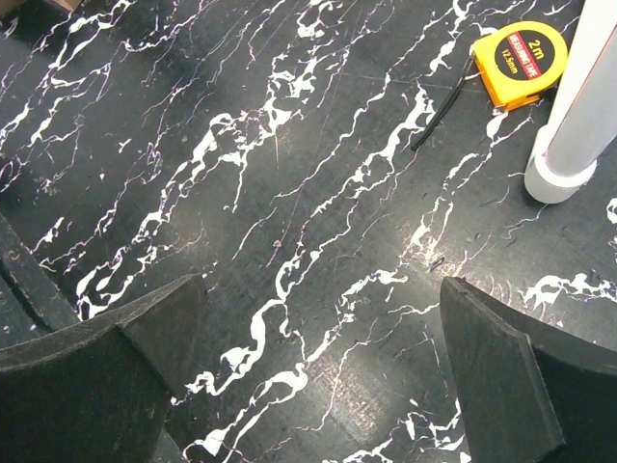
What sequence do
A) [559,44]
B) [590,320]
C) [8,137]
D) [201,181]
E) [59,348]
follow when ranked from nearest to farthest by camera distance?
[59,348]
[590,320]
[559,44]
[201,181]
[8,137]

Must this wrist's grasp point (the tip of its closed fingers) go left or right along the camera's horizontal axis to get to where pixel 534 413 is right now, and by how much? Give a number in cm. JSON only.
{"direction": "right", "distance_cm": 3.9}

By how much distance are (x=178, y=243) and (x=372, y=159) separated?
0.174 metres

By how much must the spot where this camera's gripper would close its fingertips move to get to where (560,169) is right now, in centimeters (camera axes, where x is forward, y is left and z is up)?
(7.6, -13.9, 5.4)

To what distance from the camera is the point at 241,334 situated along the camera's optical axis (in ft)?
1.062

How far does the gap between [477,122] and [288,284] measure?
188 millimetres

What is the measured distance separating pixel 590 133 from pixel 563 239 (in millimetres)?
109

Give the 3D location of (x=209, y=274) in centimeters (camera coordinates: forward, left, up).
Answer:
(34.3, 7.9, -3.5)

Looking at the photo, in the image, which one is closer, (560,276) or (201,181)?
(560,276)

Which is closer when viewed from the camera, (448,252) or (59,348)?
(59,348)

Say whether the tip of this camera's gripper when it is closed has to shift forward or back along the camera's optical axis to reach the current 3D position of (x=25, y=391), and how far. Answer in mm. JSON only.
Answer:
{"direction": "back", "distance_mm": 82}

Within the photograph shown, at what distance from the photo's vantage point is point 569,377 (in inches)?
2.50

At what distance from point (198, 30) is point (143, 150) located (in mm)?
126

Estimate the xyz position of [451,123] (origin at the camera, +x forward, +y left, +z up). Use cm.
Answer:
(31.0, -10.9, 8.2)

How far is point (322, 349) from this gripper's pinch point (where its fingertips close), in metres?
0.167

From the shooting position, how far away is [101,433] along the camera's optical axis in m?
0.088

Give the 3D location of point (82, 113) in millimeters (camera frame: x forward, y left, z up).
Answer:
(423, 219, 115)

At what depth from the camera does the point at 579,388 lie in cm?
6.0

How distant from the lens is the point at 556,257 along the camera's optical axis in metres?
0.268

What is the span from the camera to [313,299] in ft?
1.026

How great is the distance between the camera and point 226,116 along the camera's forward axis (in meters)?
0.373

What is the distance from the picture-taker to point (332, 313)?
30.6 centimetres

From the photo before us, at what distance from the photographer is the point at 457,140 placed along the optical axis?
12.05 inches

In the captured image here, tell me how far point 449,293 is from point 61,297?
0.367 m

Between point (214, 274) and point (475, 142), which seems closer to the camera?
point (475, 142)

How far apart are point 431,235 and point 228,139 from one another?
19.0 centimetres

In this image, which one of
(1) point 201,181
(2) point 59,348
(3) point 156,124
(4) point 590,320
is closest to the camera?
(2) point 59,348
